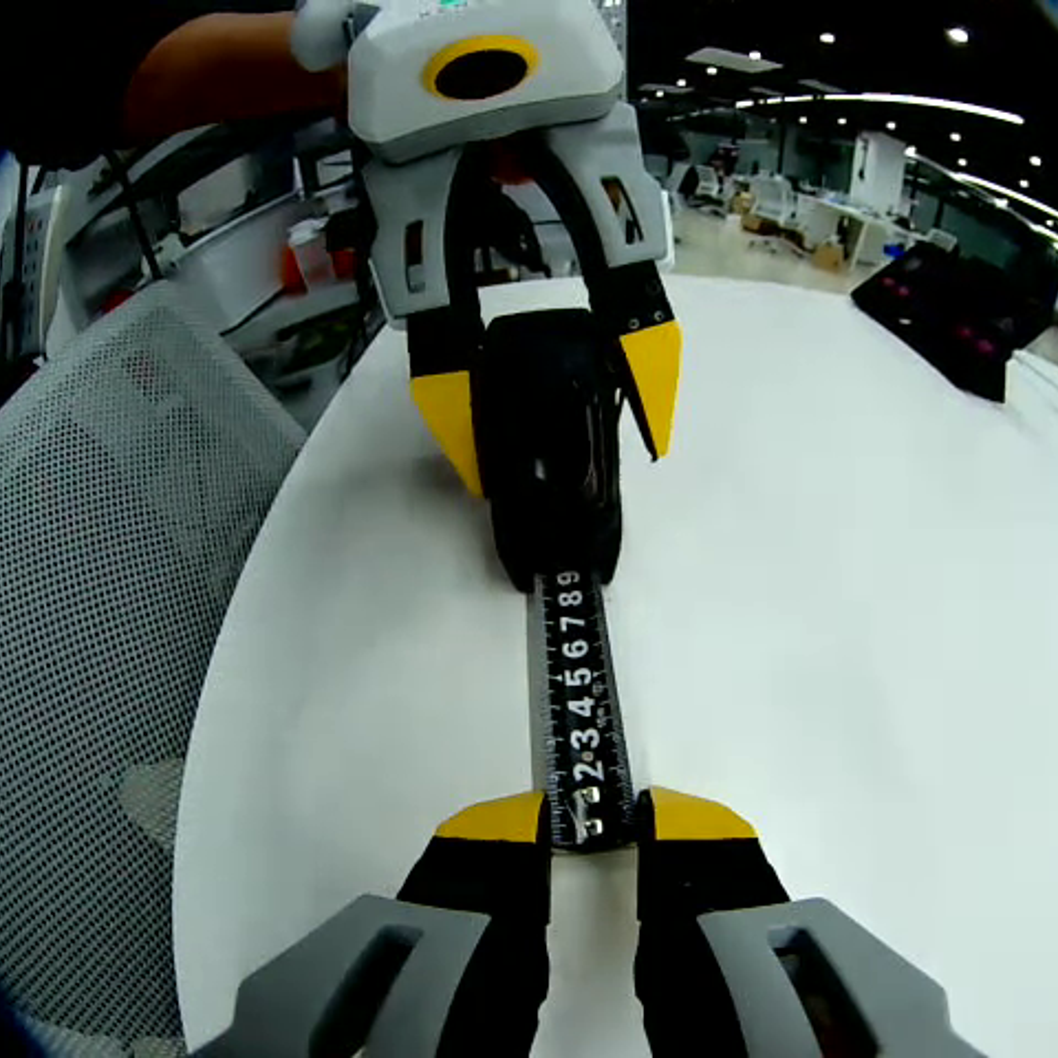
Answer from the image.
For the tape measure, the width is 2.3 cm.
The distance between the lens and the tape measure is 12.0 cm.
